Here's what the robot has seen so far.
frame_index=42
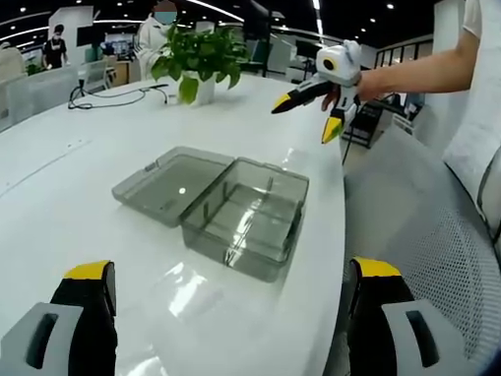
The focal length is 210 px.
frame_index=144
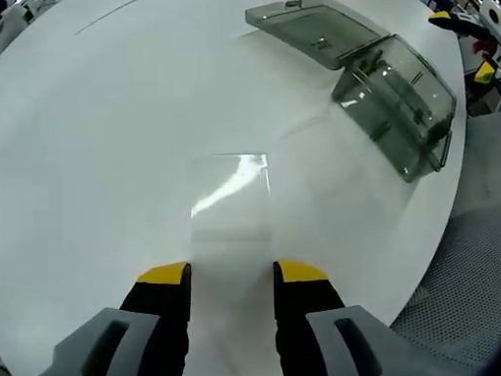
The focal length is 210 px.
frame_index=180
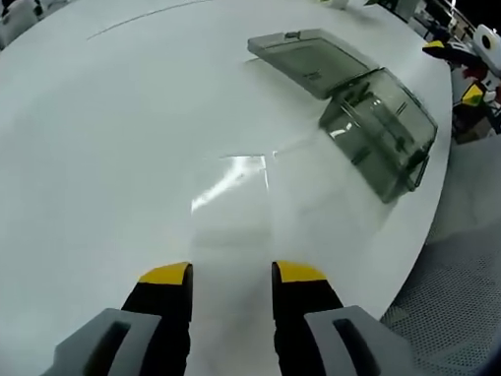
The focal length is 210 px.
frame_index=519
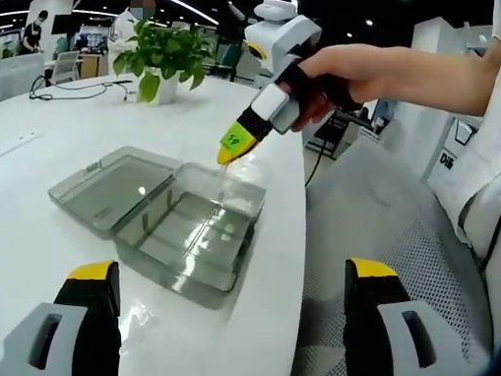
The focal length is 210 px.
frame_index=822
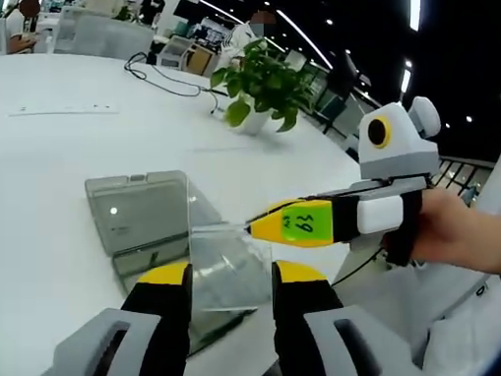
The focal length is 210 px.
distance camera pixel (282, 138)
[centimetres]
Maybe 89.5 cm.
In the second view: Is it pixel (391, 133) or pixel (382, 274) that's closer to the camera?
Pixel (382, 274) is in front.
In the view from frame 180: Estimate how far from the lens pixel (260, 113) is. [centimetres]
19.3 cm from the camera.
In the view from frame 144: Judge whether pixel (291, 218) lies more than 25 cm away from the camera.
No.
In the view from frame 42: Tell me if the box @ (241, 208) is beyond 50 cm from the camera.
No.
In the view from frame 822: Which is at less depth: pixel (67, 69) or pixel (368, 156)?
Pixel (368, 156), I think.
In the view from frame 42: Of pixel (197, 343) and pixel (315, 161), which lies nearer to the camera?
Pixel (197, 343) is closer to the camera.
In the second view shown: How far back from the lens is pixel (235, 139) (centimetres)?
14.9 cm or so.
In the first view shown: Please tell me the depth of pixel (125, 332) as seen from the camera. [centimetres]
Around 12.9 cm.
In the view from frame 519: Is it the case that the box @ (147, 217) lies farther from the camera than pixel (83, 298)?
Yes.
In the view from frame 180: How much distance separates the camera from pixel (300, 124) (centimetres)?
It's roughly 19.7 cm from the lens.
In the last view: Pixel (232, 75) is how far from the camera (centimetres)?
Close to 57.9 cm.
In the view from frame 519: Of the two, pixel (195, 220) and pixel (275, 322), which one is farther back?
My answer is pixel (195, 220).
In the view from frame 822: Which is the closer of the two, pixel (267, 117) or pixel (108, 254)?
Pixel (108, 254) is nearer the lens.
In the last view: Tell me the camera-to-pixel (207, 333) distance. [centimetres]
18.3 cm, roughly.
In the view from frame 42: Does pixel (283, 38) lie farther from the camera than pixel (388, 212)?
Yes.
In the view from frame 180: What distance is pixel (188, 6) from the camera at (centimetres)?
I'd estimate 28.2 cm.
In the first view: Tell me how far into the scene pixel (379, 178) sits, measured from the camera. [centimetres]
About 31.0 cm from the camera.
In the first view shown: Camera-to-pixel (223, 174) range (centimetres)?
28.3 cm, roughly.
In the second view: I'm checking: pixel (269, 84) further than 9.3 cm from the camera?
Yes.
